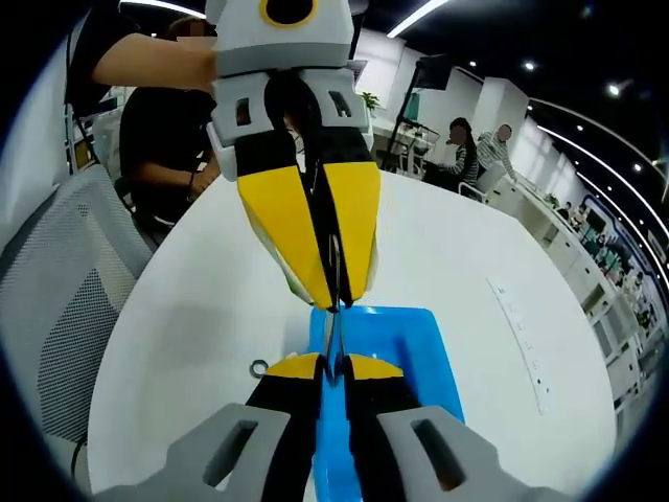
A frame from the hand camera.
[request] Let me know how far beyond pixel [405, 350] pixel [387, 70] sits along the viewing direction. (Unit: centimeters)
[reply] I'd say 272.4 cm.
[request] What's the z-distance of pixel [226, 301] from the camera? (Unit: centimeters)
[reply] It's roughly 22.0 cm from the lens.
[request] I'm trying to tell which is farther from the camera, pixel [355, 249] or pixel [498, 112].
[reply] Pixel [498, 112], it's more distant.
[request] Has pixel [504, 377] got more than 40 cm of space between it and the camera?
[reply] no
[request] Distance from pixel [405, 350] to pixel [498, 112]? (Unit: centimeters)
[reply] It comes to 432.1 cm.
